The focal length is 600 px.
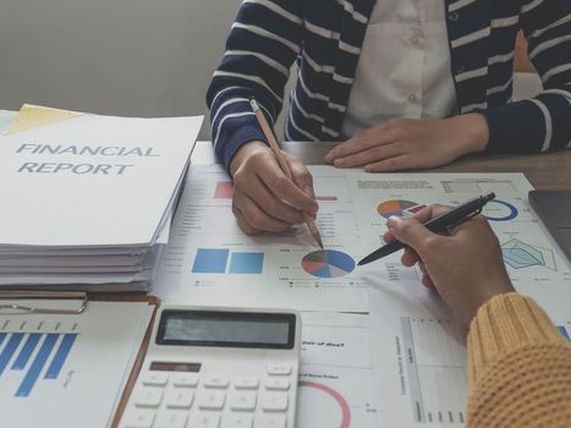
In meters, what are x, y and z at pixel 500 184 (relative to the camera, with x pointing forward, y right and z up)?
(0.76, 0.28, 0.04)

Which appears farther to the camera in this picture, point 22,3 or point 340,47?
point 22,3

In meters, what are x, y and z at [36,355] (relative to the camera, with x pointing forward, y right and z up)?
(0.47, -0.19, -0.11)

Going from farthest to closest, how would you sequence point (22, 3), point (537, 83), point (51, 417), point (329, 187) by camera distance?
point (22, 3) > point (537, 83) > point (329, 187) > point (51, 417)

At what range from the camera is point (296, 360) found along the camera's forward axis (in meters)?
0.45

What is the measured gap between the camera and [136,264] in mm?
542

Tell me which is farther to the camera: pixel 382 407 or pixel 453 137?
pixel 453 137

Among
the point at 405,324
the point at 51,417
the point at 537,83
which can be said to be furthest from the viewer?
the point at 537,83

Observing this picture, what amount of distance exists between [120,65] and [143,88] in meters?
0.10

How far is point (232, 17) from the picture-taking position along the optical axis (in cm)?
178

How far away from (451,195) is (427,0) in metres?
0.35

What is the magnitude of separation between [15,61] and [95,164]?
4.48ft

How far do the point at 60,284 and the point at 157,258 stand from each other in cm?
9

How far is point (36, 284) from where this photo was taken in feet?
1.77

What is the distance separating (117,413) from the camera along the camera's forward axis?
424 mm

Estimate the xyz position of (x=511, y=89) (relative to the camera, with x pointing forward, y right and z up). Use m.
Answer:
(1.06, 0.40, 0.22)

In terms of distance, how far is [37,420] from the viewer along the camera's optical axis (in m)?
0.41

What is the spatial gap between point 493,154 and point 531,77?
1.95ft

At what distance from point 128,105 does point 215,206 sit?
133 centimetres

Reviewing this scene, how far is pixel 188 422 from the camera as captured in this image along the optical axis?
1.32ft

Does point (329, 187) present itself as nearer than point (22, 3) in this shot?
Yes

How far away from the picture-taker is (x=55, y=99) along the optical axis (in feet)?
6.28

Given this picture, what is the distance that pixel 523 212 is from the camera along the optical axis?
688 millimetres
